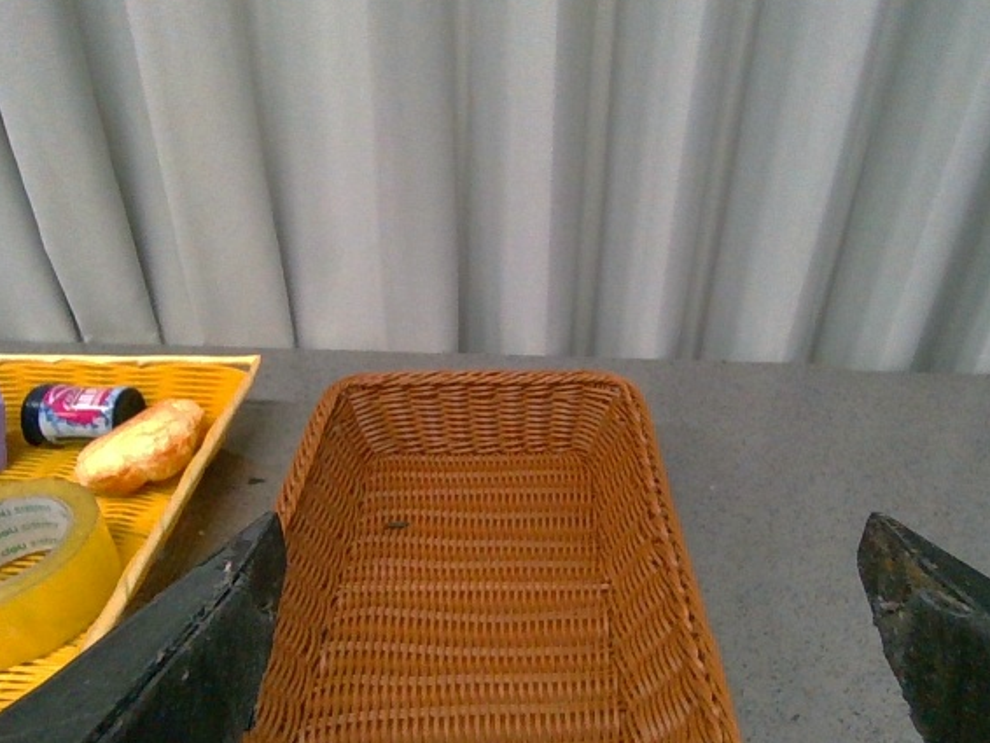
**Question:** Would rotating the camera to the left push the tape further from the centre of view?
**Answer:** no

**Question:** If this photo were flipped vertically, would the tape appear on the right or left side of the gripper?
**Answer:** left

